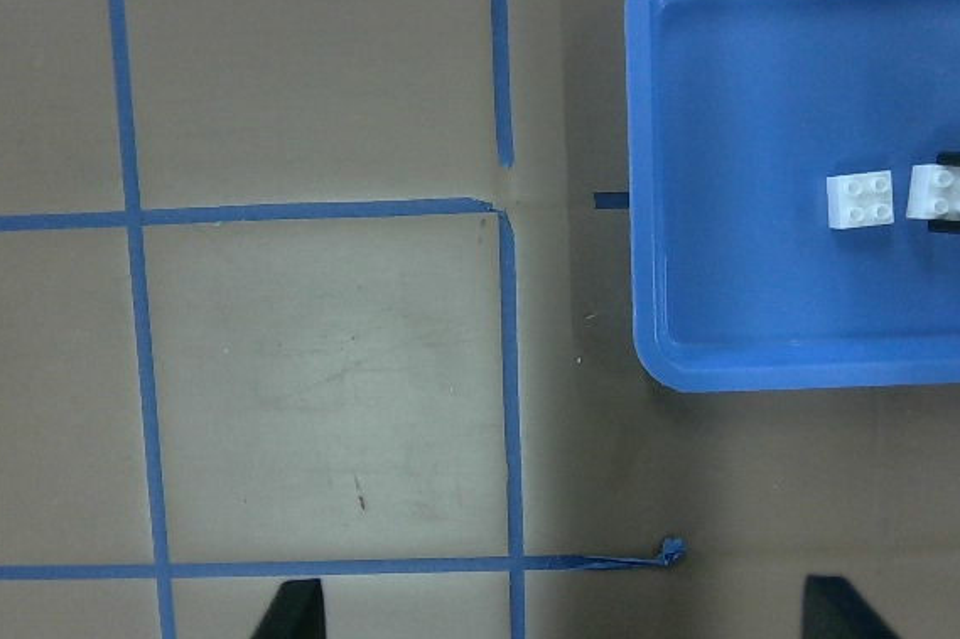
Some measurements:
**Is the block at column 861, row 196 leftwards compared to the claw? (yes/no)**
No

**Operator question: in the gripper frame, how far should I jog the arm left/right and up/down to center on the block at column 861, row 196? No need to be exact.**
Right: 0.20 metres, then up: 0.09 metres

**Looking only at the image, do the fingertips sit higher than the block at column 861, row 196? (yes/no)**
No

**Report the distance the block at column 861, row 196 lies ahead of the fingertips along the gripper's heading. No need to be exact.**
~0.33 metres

